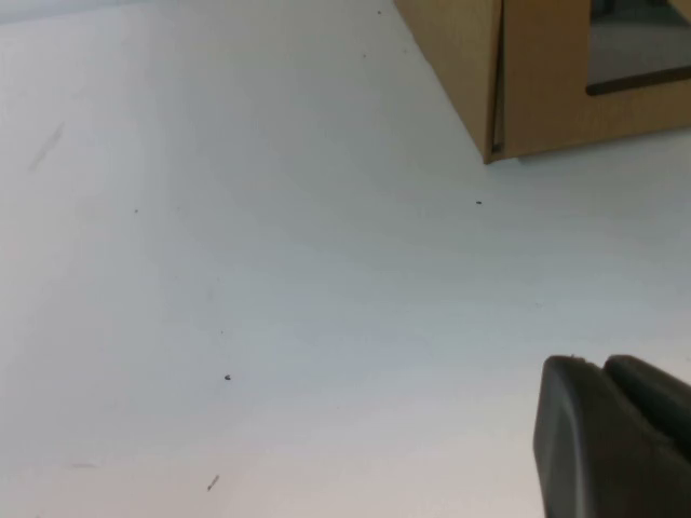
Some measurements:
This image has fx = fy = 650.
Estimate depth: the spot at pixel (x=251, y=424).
About 27.4cm from the camera.
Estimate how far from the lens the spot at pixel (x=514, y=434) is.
Close to 25.7cm.
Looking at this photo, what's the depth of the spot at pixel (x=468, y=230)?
It's roughly 35.3cm from the lens.
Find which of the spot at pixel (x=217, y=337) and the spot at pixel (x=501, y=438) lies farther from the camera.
The farther one is the spot at pixel (x=217, y=337).
